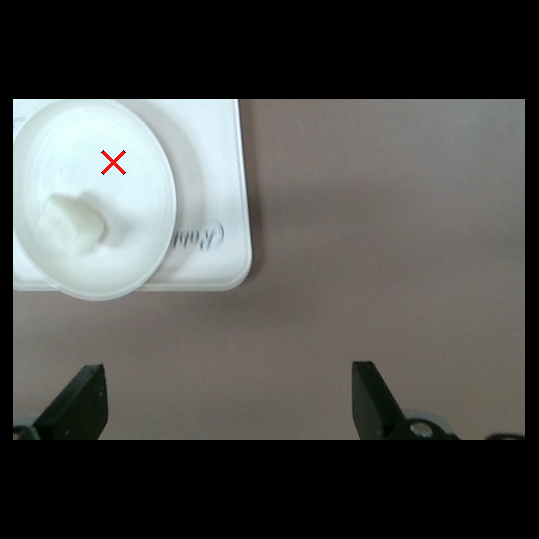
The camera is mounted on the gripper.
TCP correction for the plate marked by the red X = left 13.1 cm / up 8.6 cm
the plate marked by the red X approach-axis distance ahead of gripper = 27.0 cm
